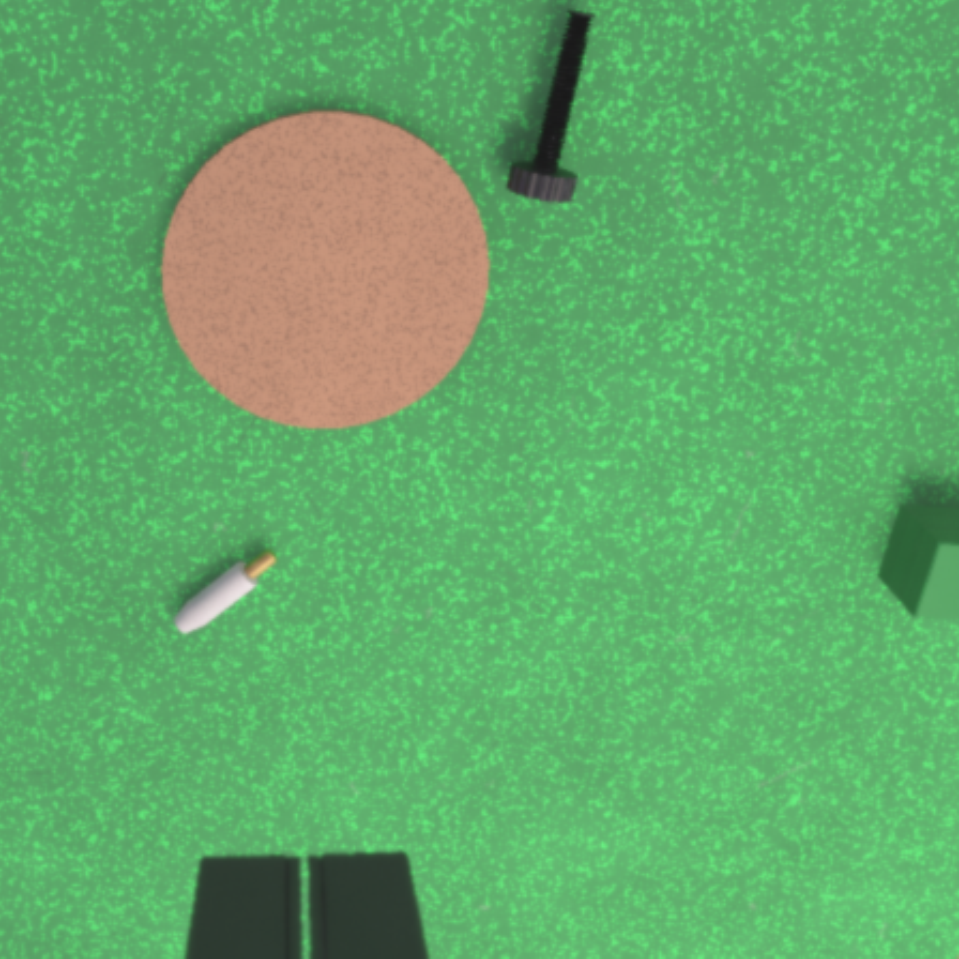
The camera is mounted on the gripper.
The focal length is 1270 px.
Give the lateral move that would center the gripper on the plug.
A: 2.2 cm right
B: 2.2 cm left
B

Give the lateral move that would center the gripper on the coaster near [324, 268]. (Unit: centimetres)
1.0 cm right.

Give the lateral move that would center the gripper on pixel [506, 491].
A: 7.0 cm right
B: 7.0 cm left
A

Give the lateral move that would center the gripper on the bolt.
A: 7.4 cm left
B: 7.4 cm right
B

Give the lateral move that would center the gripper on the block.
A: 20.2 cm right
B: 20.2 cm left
A

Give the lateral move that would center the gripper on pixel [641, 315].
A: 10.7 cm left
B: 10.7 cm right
B

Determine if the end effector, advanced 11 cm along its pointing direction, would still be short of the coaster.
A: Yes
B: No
A

